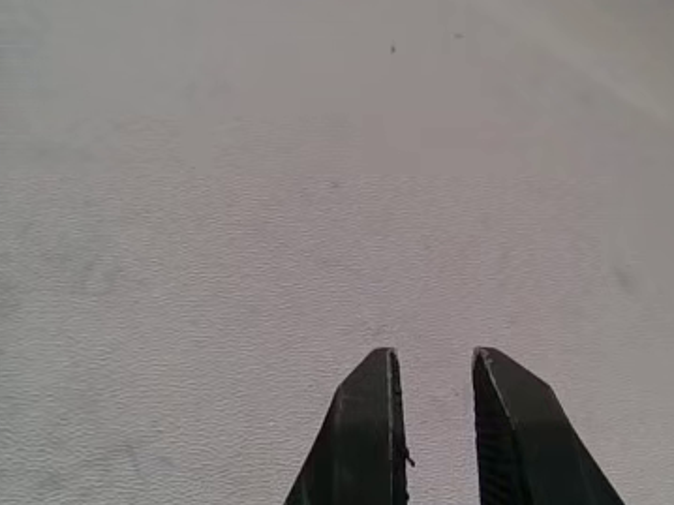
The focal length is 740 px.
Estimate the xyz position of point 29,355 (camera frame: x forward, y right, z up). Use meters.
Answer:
(0.162, -0.067, -0.023)

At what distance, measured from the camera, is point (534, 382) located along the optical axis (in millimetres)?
90

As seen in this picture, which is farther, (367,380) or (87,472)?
(87,472)

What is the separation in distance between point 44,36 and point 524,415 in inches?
6.29

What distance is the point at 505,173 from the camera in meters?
0.222

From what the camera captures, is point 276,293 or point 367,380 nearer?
point 367,380

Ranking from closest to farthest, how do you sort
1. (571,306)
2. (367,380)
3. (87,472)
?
(367,380), (87,472), (571,306)

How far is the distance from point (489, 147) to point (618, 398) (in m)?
0.082

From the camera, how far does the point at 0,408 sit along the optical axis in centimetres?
15.6

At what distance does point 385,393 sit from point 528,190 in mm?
149

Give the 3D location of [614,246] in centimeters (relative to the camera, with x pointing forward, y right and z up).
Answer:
(22.3, 8.5, 0.2)

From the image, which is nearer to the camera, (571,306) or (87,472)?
(87,472)

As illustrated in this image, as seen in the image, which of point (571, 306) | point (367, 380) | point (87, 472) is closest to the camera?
point (367, 380)

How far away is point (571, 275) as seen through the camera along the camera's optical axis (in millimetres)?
214

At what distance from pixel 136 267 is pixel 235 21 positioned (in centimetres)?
7.9

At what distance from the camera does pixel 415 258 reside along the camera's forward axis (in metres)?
0.201

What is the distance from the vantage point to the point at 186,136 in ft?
0.632

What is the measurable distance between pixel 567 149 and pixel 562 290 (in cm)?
4.9

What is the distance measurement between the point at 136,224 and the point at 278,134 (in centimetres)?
4.7

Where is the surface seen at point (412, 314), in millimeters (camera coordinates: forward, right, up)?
(194, 20, -16)

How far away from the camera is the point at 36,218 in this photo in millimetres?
173

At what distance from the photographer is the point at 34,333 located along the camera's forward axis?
0.164 meters

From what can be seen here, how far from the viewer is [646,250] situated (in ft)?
0.742
